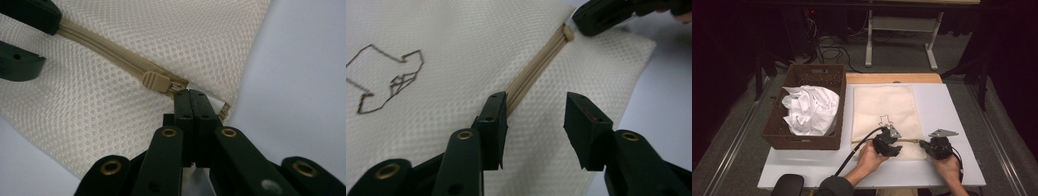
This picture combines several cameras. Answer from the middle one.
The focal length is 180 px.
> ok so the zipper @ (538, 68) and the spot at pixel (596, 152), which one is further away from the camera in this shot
zipper @ (538, 68)
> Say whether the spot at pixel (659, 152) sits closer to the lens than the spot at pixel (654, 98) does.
Yes.
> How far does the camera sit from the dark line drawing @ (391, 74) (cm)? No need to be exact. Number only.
15
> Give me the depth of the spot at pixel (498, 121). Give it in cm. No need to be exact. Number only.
8
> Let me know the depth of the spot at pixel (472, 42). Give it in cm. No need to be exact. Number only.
15
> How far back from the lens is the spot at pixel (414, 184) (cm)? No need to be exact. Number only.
6
